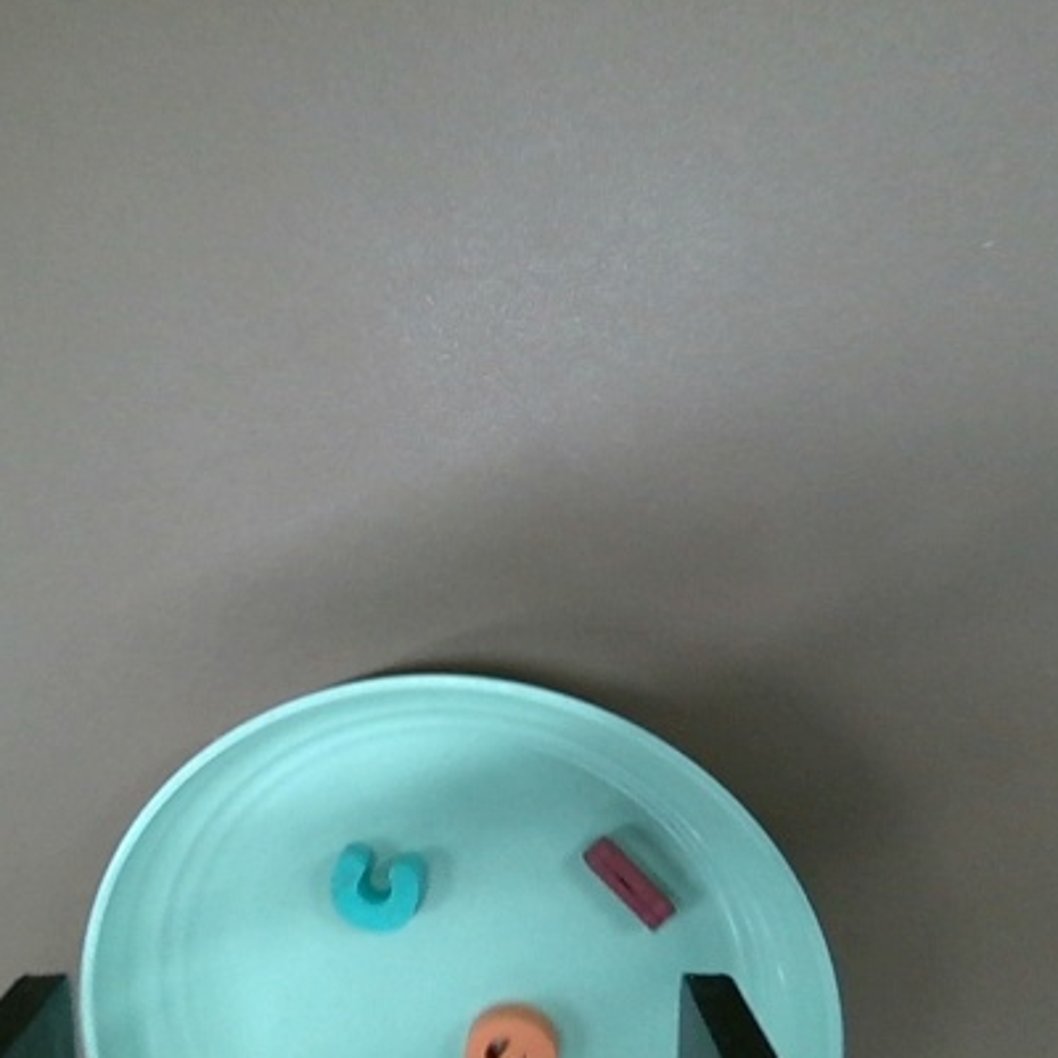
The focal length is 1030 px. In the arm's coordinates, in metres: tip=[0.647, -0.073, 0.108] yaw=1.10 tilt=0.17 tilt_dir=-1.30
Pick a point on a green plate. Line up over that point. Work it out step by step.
Green plate: at (273, 1046)
Where the gripper would land: (455, 767)
Error right in the image: about -0.054 m
Error up in the image: about -0.084 m
Image right, in the arm's axes = (cos(yaw), sin(yaw)) = (cos(1.10), sin(1.10)) = (0.454, 0.891)
Image up, in the arm's axes = (-sin(yaw), cos(yaw)) = (-0.891, 0.454)
Move = error right * image right + error up * image up = -0.054 * (0.454, 0.891) + (-0.084) * (-0.891, 0.454) = (0.050, -0.086) m
Target = tip + move = (0.647, -0.073) + (0.050, -0.086) = (0.697, -0.159) m
Distance to move = sqrt(0.050^2 + (-0.086)^2) = 0.099 m
Lined up already (within 0.02 m)? 0.099 >= 0.02, so no
